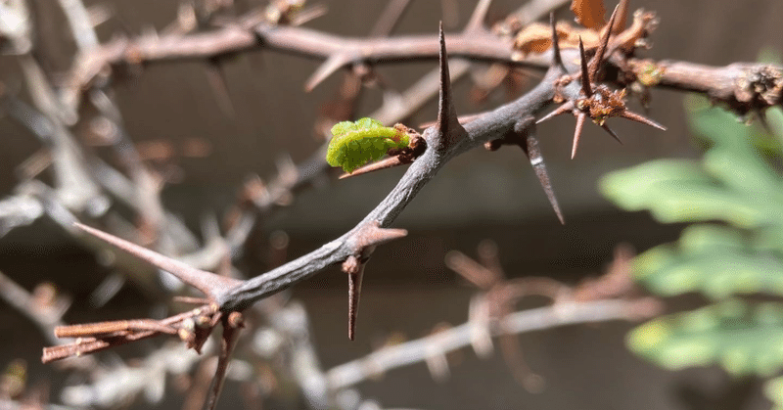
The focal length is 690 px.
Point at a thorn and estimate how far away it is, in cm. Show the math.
Pixel: (167, 263)
Edges: (73, 224), (236, 285)
Span in pixels = √((236 - 73)² + (285 - 224)²) = 174 px
Real span ≈ 2.2 cm
Distance from the camera = focal length × real span / span in pixels = 690 × 2.2 / 174 = 8.7 cm
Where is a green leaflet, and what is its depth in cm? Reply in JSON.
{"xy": [362, 143], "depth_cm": 7.7}
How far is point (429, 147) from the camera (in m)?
0.08
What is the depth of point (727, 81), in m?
0.10
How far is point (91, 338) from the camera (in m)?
0.08
